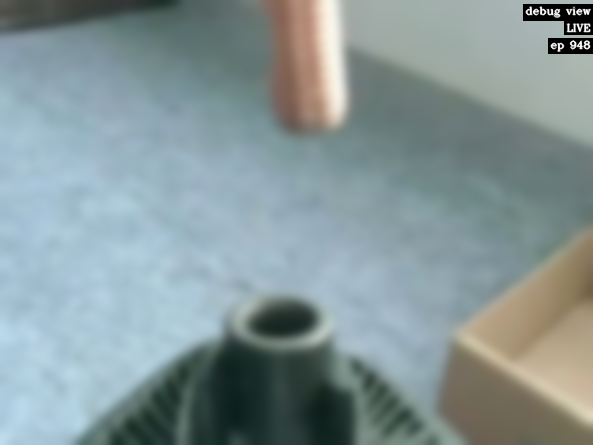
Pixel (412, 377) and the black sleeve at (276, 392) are 197 mm apart.
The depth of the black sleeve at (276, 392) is 107 mm.
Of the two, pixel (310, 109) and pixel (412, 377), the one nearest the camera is pixel (310, 109).
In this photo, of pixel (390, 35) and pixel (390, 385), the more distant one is pixel (390, 35).
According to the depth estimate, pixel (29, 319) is 313 mm from the camera.
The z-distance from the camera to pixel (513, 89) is 524 mm.
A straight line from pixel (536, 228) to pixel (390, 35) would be 271 mm long.
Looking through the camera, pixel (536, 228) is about 396 mm away.
